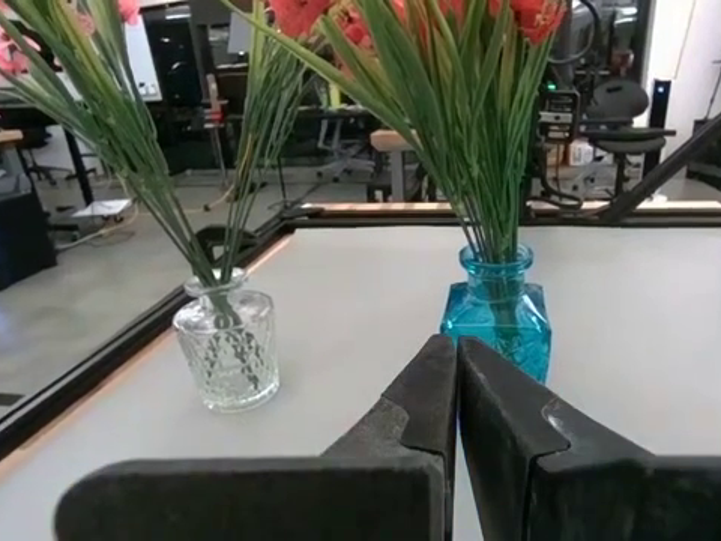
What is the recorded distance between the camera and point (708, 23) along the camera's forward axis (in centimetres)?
391.6

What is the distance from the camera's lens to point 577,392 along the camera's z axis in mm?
359

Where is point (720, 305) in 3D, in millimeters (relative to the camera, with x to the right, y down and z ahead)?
(364, 36, 455)

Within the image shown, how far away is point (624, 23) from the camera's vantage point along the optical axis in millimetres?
4125

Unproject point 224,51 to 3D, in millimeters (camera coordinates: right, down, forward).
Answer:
(-1227, -1996, 4582)

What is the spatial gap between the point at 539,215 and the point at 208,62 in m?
4.592

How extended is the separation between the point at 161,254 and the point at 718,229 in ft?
11.459

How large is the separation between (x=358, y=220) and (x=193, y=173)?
4709 mm

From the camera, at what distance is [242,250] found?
71.6 centimetres

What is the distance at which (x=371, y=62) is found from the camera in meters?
0.238

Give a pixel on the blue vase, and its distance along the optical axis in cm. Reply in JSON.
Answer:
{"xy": [496, 307], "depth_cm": 28.9}

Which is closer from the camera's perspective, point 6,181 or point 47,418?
point 47,418

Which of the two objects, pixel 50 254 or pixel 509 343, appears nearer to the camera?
pixel 509 343

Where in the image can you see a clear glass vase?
(229, 346)

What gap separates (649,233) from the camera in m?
0.653

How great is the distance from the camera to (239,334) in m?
0.361

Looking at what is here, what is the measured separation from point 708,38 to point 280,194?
3.973m

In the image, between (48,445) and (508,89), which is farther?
(48,445)

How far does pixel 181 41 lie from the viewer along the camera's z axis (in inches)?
183.62
